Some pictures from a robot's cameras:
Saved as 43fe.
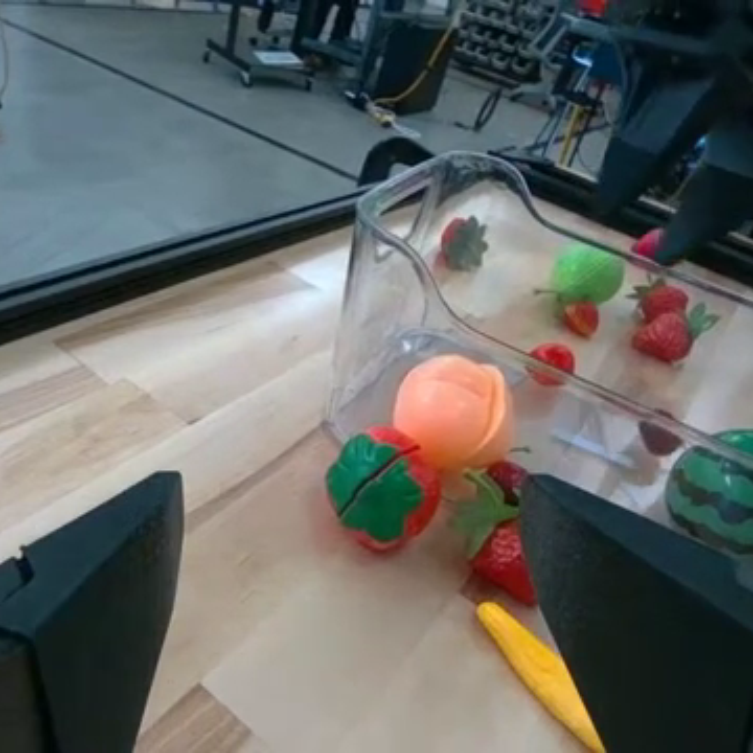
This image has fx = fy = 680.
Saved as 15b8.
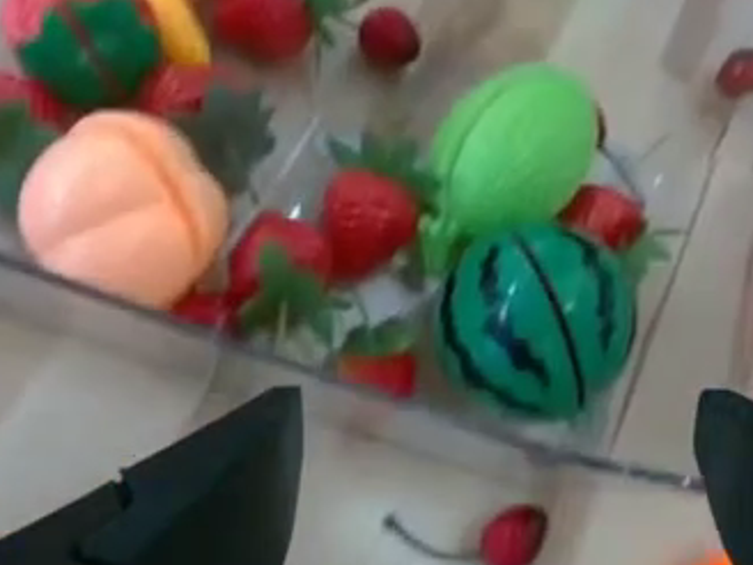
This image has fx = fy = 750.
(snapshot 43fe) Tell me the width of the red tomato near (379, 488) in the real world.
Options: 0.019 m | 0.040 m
0.040 m
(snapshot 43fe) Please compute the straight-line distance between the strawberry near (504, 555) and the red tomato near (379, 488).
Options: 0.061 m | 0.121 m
0.061 m
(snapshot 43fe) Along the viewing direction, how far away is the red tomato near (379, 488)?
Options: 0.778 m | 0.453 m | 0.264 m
0.264 m
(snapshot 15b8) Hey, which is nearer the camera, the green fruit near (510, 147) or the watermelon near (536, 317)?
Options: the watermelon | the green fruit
the watermelon
